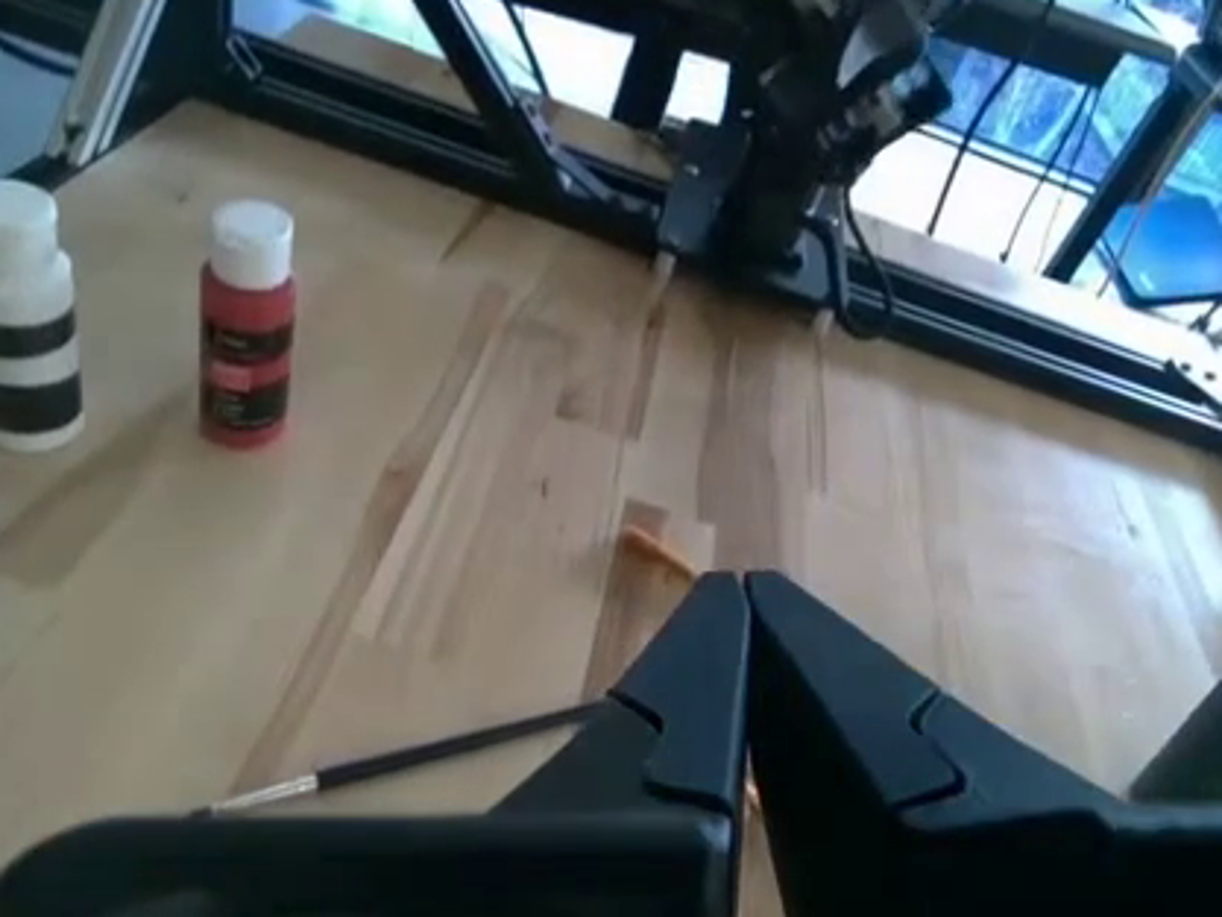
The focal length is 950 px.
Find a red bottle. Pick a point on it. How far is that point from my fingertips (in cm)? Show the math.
Where the fingertips would meet: pixel (758, 603), depth ≈ 10.9 cm
Red bottle: pixel (247, 285), depth ≈ 33.8 cm
Ahead = object depth − fingertip depth = 33.8 − 10.9 = 22.9 cm
Right of the fingertips ≈ -16.0 cm
Down from the fingertips ≈ -7.4 cm
Straight-line distance = √(ahead² + right² + down²) = √(22.9² + (-16.0)² + (-7.4)²) = 28.9 cm
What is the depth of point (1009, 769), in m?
0.061
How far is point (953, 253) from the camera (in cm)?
73.6
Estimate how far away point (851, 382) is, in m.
0.571
